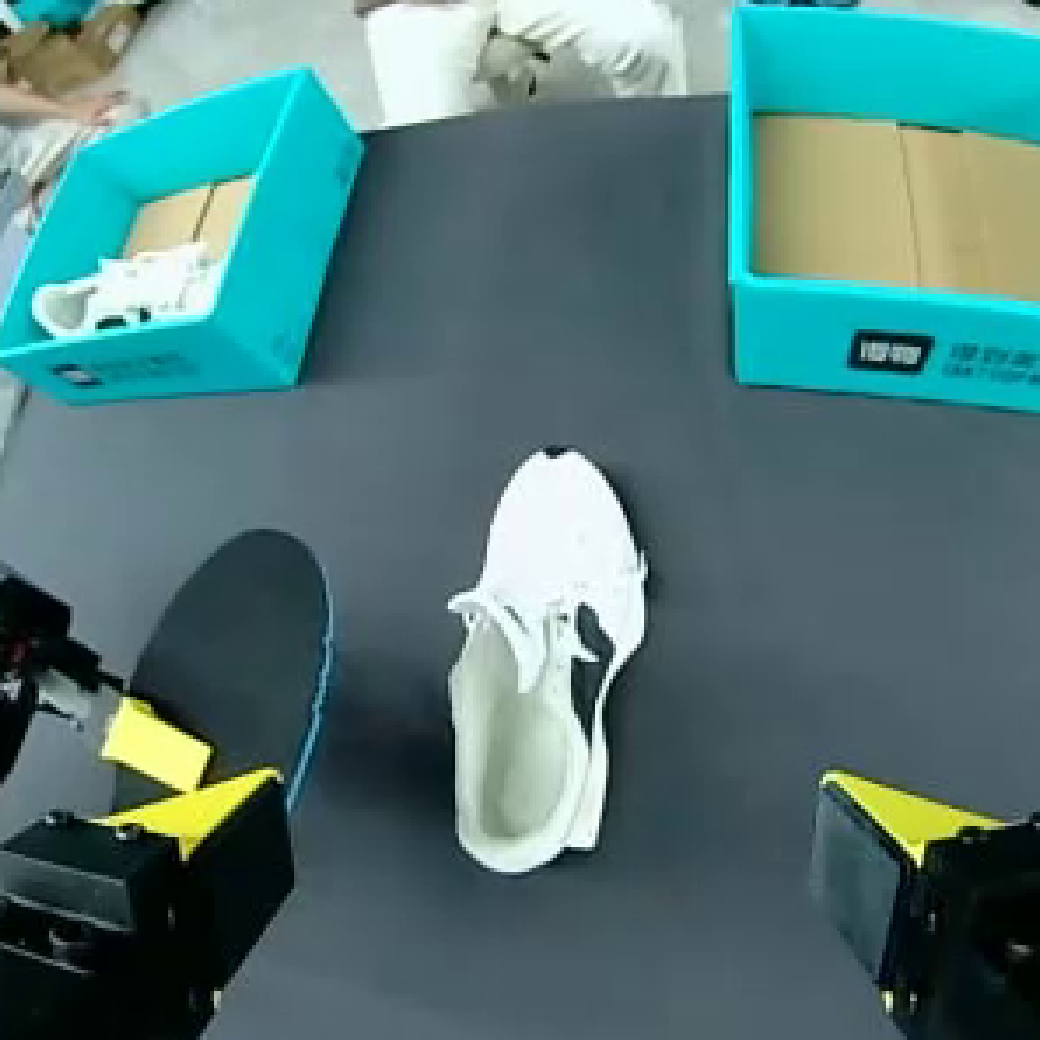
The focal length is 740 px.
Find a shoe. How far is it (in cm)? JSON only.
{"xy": [537, 656], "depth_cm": 40.4}
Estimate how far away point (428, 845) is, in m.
0.515
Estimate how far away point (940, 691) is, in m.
0.457
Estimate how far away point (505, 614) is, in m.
0.384
